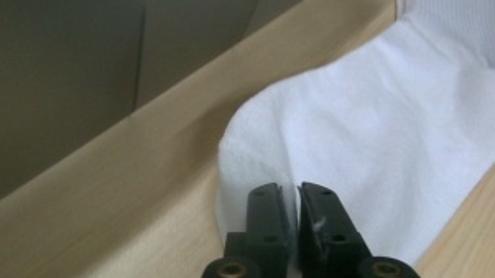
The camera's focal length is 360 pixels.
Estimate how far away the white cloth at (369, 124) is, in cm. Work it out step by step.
Real size ~ 8.7 cm
Endpoints: (326, 66), (444, 224)
Size in the image = sqrt((444 - 326)**2 + (224 - 66)**2) = 197 px
Distance = focal length * real size / size in the image = 360 * 8.7 / 197 = 15.9 cm
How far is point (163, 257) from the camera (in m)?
0.112
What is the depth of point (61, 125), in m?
0.097
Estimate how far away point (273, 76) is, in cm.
15.8
